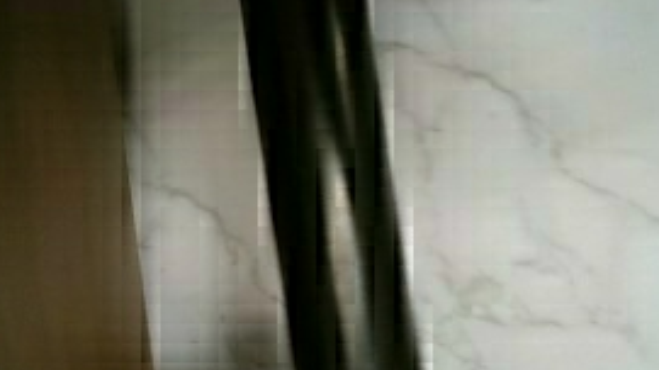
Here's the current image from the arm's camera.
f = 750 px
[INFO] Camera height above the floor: 20.4 cm
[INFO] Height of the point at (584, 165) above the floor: 0.0 cm
